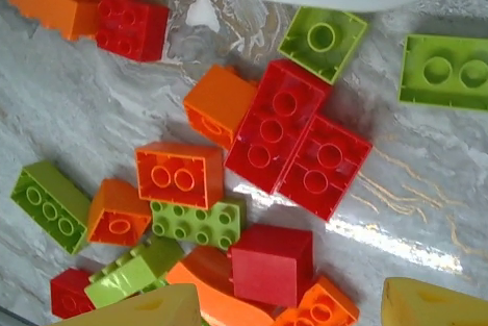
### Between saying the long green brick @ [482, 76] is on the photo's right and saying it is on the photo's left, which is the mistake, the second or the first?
The second

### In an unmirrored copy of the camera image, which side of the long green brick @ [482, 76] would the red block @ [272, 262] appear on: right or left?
Left

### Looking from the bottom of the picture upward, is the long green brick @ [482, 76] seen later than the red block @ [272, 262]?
Yes

